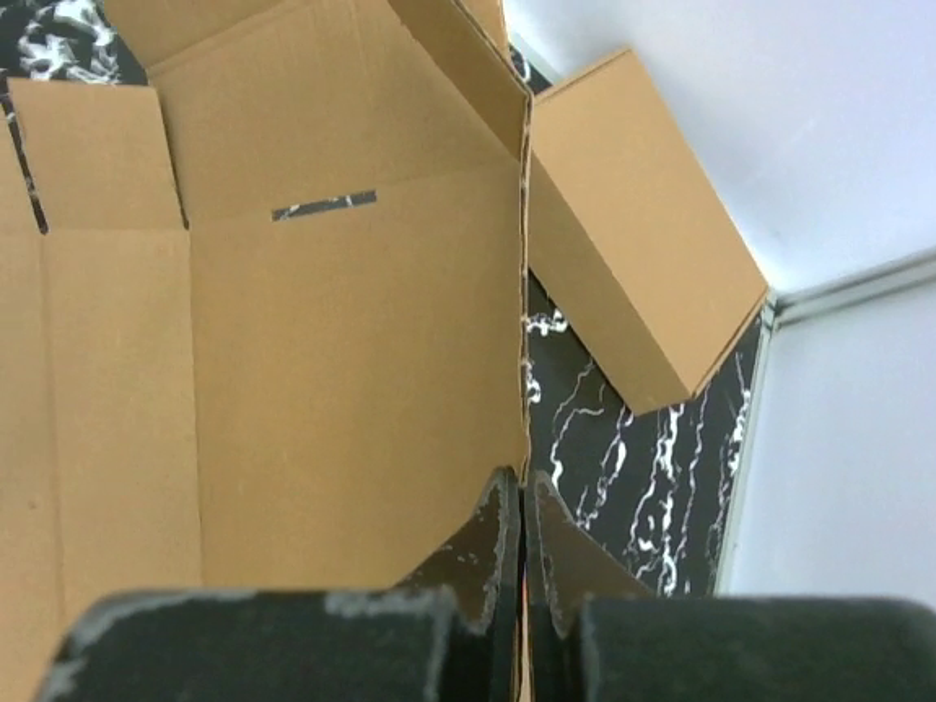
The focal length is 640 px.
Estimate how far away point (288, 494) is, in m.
0.265
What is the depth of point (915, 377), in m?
0.608
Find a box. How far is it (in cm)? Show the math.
Position in the image: (642, 256)
Opposite edges: (545, 94), (709, 377)
Span in pixels = √((709 - 545)² + (377 - 94)²) = 327 px
Actual span ≈ 25.7 cm
Distance = focal length · actual span / span in pixels = 640 · 25.7 / 327 = 50.3 cm
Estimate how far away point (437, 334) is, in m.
0.220
